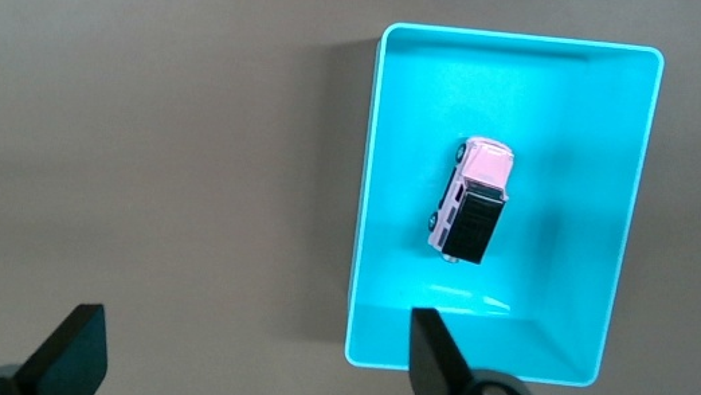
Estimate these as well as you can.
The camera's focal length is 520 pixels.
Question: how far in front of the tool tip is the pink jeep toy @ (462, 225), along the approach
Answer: 34.3 cm

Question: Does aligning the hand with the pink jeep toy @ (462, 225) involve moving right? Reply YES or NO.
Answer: YES

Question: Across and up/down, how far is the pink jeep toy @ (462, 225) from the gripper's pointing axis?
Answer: 17.8 cm right / 7.5 cm down

